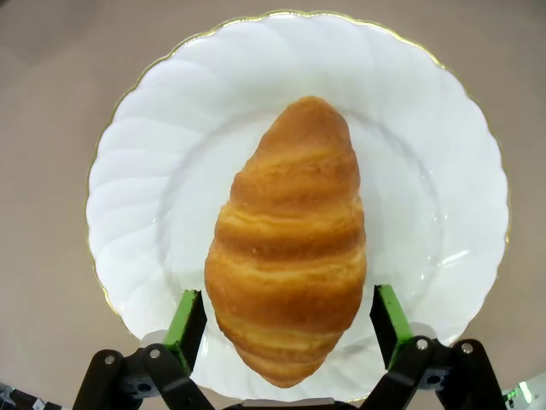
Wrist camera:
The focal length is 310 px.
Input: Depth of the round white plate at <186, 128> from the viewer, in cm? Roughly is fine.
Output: Approx. 13 centimetres.
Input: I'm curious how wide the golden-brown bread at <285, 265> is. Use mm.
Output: Approx. 61 millimetres.
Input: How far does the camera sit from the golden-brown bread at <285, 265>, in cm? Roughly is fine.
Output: Approx. 11 centimetres.
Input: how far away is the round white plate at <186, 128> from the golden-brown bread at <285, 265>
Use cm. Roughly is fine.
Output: Approx. 7 centimetres.
